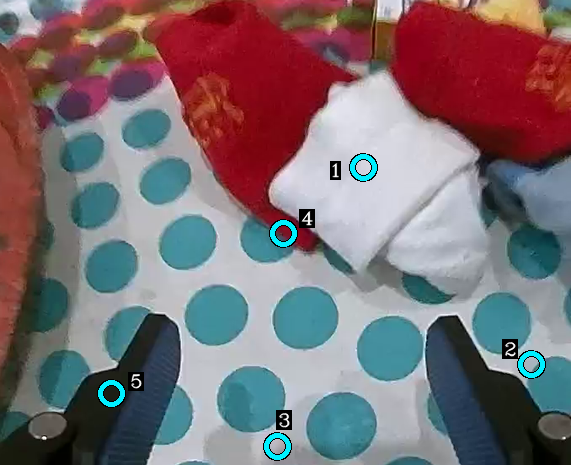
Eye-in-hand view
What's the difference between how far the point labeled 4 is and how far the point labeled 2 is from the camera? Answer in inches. By about 1.2 inches.
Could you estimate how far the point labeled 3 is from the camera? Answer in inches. Maybe 6.8 inches.
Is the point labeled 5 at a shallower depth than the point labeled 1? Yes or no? yes
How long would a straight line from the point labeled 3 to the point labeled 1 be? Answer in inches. It's about 4.0 inches.
